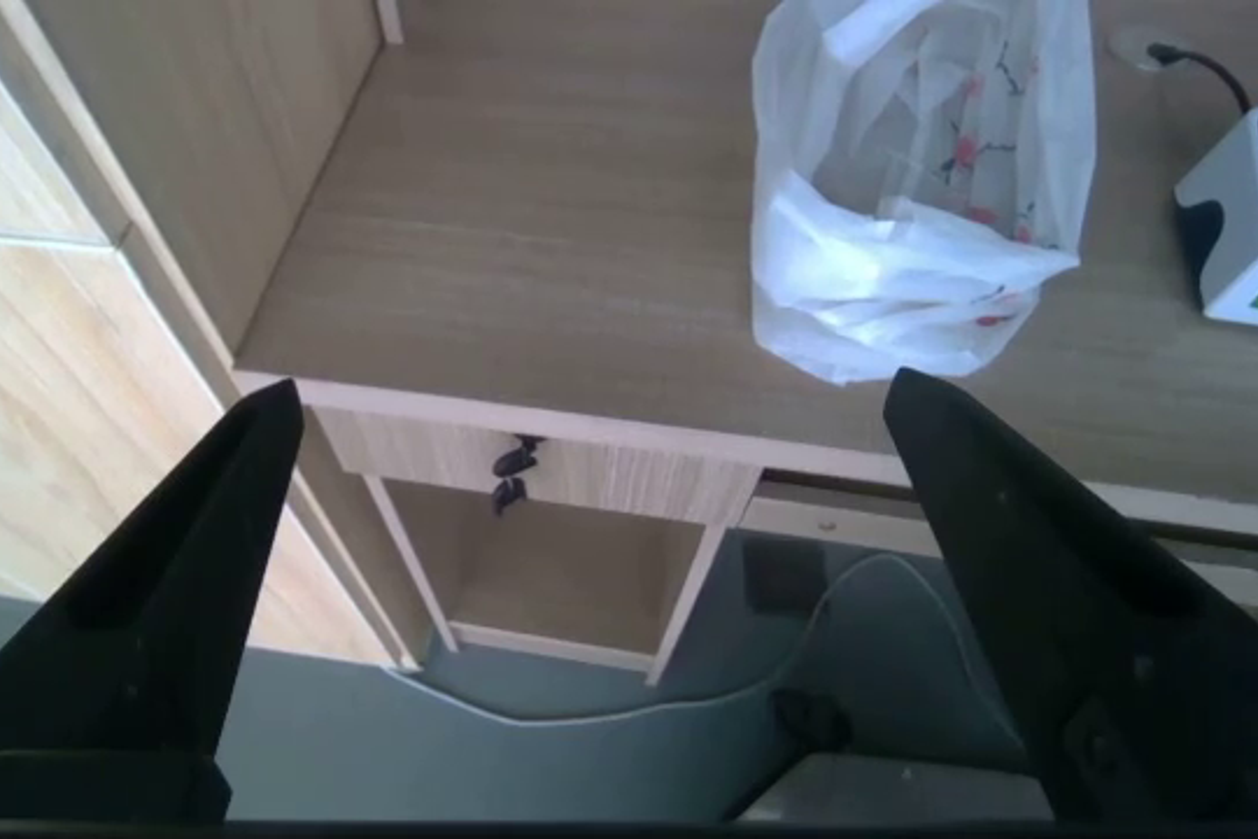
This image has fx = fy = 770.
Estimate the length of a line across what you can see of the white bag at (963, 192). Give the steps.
Physical size ≈ 18.3 cm
Edge pixels: (755, 192), (1086, 192)
Apparent size = 1086 − 755 = 331 px
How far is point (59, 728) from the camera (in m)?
0.075
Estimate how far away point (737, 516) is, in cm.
54.1
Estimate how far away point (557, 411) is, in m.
0.433
